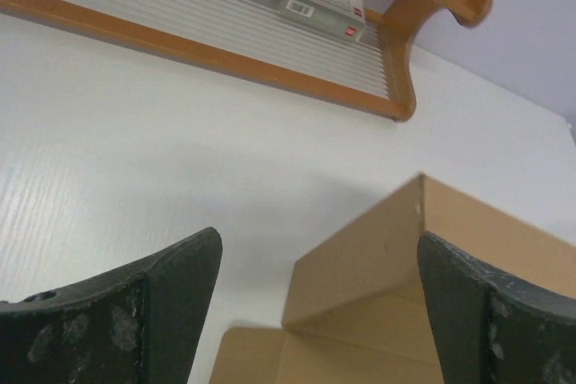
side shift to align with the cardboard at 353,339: Right: 2.6 cm.
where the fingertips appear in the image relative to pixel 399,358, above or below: Above.
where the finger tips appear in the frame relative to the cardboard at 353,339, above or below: Above.
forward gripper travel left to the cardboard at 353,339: 1.7 cm.
